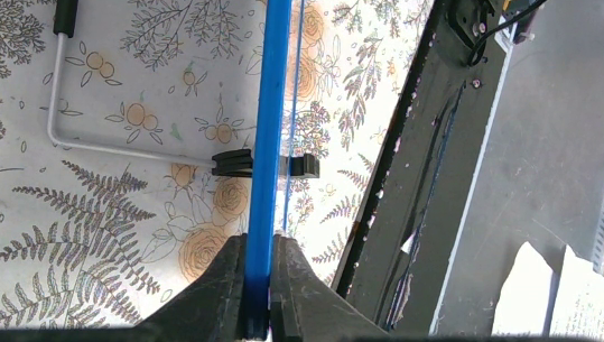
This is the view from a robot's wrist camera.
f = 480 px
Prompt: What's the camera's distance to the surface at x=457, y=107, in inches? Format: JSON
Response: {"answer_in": 19.3}

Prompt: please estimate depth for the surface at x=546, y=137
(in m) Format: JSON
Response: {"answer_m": 0.621}

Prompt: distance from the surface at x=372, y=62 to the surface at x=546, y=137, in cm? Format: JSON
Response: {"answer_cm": 32.6}

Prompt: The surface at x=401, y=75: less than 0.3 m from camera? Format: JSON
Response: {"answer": false}

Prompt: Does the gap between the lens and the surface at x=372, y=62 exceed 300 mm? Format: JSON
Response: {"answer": true}

